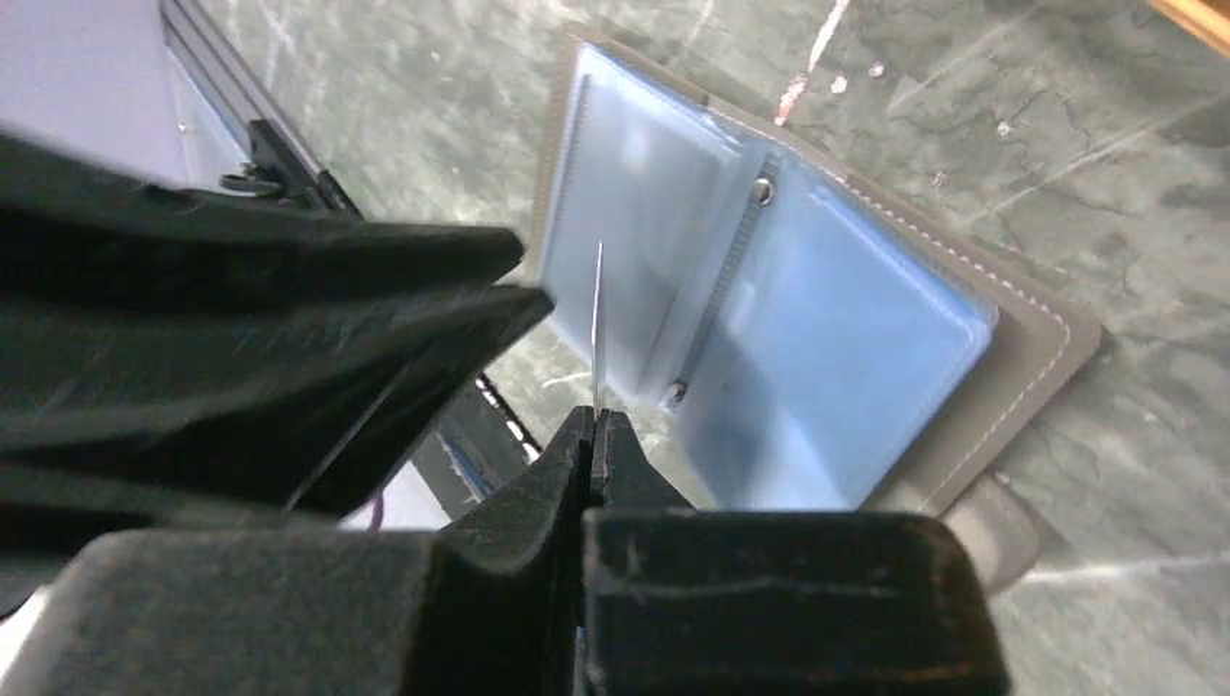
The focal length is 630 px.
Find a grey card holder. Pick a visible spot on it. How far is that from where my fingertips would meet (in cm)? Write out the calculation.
Where the fingertips would meet: pixel (601, 424), depth ≈ 14.9 cm
Grey card holder: pixel (847, 354), depth ≈ 13.9 cm
Forward = object depth − fingertip depth = 13.9 − 14.9 = -1.0 cm
Right of the fingertips ≈ 5.5 cm
Down from the fingertips ≈ -1.7 cm
Straight-line distance = √(forward² + right² + down²) = √((-1.0)² + 5.5² + (-1.7)²) = 5.8 cm
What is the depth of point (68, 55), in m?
0.481
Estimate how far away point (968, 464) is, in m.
0.145
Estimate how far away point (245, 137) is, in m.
0.451
